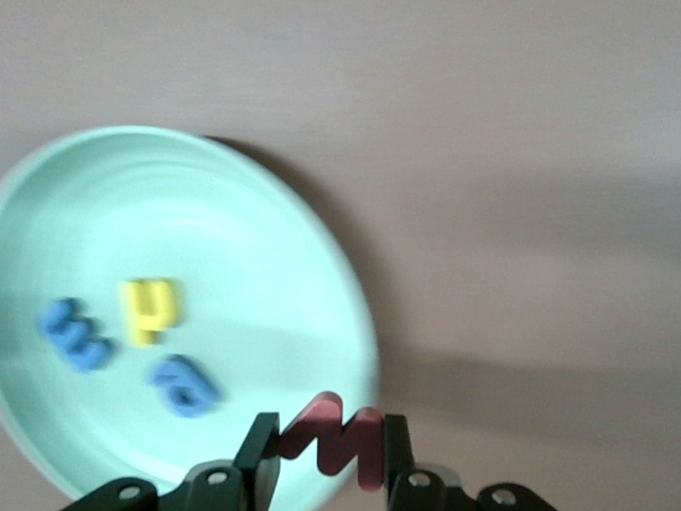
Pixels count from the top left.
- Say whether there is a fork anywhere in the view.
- No, there isn't.
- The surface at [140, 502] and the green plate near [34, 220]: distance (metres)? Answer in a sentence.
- The surface at [140, 502] and the green plate near [34, 220] are 0.180 m apart.
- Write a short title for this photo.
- Gripper holding a piece over a plate
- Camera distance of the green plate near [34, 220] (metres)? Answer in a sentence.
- From where the picture was taken, the green plate near [34, 220] is about 0.235 m away.
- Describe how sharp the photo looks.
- The image is rather soft and blurry, especially around the small pieces on the plate.
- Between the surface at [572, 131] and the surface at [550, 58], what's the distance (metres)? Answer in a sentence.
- As the crow flies, the surface at [572, 131] to the surface at [550, 58] is 0.029 m.
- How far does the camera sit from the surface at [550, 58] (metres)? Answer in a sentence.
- From the lens, the surface at [550, 58] is about 0.180 m away.
